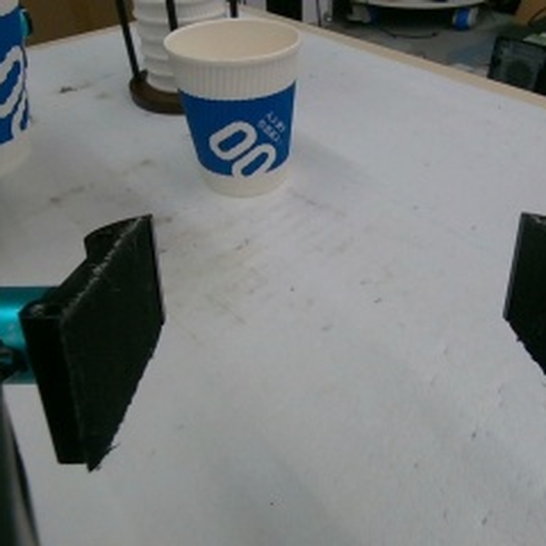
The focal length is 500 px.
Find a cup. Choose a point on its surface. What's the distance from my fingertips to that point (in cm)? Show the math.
Where the fingertips would meet: pixel (334, 301), depth: about 11.2 cm
Cup: pixel (246, 103), depth: about 27.7 cm
Forward = object depth - fingertip depth = 27.7 - 11.2 = 16.5 cm
Right of the fingertips: about -3.6 cm
Down from the fingertips: about -10.1 cm
Total distance = sqrt(forward^2 + right^2 + down^2) = sqrt(16.5^2 + (-3.6)^2 + (-10.1)^2) = 19.7 cm
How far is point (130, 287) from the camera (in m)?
0.093
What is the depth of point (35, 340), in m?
0.069
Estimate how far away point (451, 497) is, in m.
0.178
